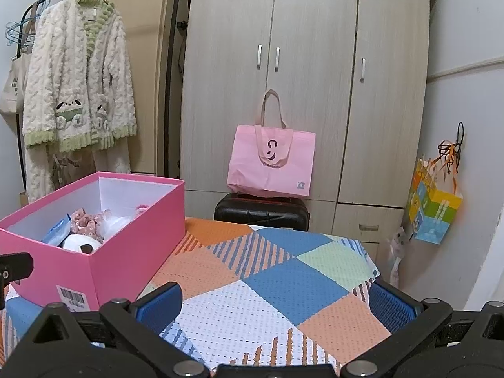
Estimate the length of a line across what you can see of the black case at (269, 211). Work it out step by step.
Actual size ≈ 35.5 cm
Endpoints: (216, 205), (309, 216)
Size in pixels = √((309 − 216)² + (216 − 205)²) = 94 px
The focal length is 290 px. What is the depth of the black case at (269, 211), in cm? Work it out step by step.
Depth = focal length × actual size ÷ size in pixels = 290 × 35.5 ÷ 94 = 109.5 cm
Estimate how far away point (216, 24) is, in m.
0.991
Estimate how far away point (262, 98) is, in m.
1.111
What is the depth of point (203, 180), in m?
1.239
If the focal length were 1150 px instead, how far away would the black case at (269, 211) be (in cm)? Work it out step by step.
Depth = focal length × actual size ÷ size in pixels = 1150 × 35.5 ÷ 94 = 434.3 cm
